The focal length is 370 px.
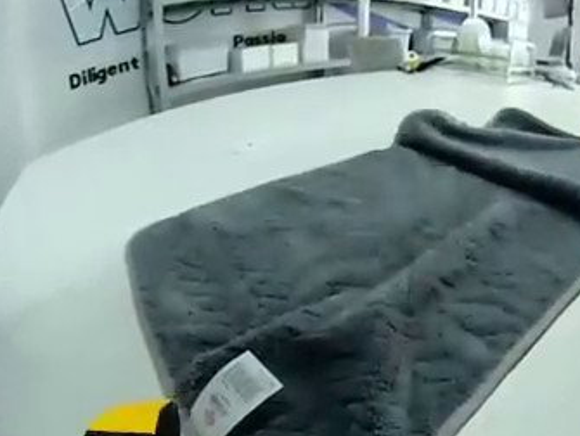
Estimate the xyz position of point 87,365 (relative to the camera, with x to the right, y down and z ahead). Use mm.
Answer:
(-151, 96, 216)

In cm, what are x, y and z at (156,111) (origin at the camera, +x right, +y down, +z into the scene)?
(-100.6, -76.5, 248.6)

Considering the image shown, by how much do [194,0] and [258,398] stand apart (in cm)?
243.3

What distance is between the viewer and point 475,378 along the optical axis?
16.0cm

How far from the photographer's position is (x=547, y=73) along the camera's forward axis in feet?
4.431

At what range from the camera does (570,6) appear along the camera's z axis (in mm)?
1463

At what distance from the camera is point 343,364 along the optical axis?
176mm

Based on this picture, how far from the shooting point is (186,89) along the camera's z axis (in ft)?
7.323

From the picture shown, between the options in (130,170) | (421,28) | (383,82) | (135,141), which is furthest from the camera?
(421,28)

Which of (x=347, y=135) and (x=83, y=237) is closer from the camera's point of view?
(x=83, y=237)

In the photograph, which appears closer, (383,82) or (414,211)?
(414,211)

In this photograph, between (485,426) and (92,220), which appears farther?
(92,220)

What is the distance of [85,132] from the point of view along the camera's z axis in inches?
91.28

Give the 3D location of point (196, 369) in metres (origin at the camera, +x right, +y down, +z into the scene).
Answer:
(-0.058, 0.084, 0.194)

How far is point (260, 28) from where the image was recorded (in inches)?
109.06

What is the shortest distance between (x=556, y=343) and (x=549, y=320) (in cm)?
1.9

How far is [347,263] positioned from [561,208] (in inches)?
9.12

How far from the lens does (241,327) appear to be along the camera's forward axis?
21.9 cm

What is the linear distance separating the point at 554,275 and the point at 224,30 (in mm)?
2959

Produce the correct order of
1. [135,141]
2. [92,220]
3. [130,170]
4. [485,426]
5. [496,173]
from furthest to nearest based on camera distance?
[135,141] > [130,170] > [92,220] > [496,173] > [485,426]

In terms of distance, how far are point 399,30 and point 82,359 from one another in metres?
4.041

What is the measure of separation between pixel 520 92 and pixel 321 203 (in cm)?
103.4

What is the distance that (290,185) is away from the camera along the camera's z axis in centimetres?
41.0
